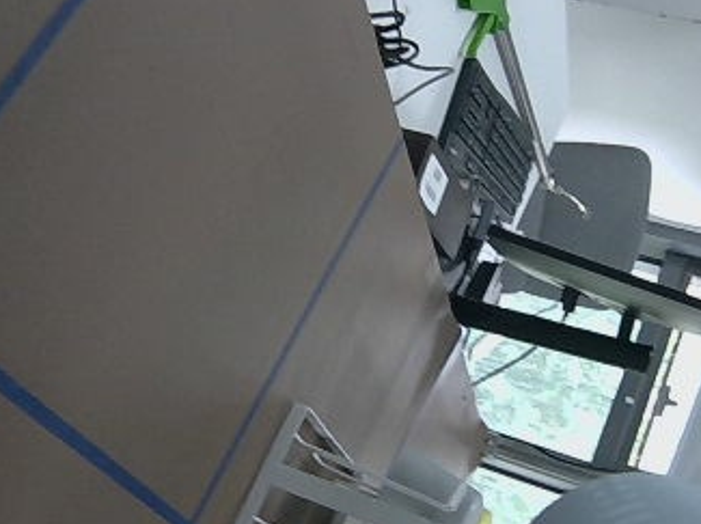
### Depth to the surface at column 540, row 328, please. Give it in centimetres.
Roughly 137.4 centimetres

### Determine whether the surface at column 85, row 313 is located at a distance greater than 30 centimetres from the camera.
Yes

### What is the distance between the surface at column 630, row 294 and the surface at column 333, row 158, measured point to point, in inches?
Roughly 19.4 inches

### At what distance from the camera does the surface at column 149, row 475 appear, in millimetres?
Roughly 697 millimetres

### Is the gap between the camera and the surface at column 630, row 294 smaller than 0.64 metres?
No

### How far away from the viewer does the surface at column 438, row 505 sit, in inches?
Roughly 33.5 inches

